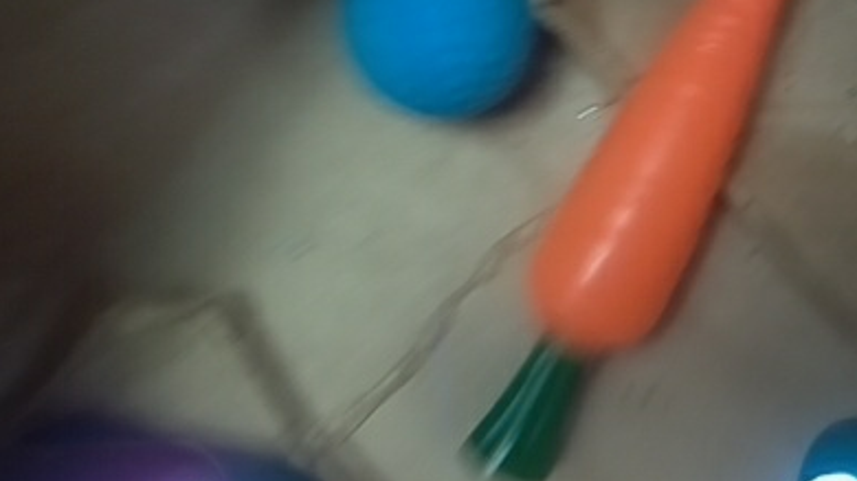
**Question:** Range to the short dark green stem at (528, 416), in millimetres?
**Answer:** Looks like 150 millimetres.

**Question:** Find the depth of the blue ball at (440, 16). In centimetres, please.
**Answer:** The blue ball at (440, 16) sits about 13 centimetres away.

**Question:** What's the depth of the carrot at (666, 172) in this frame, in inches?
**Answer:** Maybe 5 inches.

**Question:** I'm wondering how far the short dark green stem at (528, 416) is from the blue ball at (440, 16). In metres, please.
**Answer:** That's roughly 0.08 metres.

